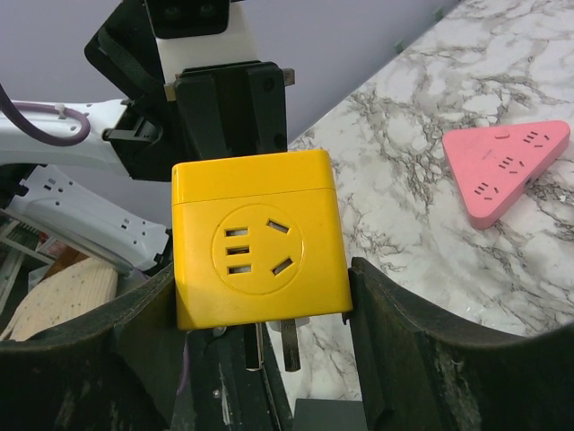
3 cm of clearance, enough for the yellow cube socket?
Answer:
No
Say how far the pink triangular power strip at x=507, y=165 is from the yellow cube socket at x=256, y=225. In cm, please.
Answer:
39.6 cm
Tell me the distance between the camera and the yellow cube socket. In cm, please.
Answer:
12.0 cm
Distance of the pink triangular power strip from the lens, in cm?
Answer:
40.6 cm
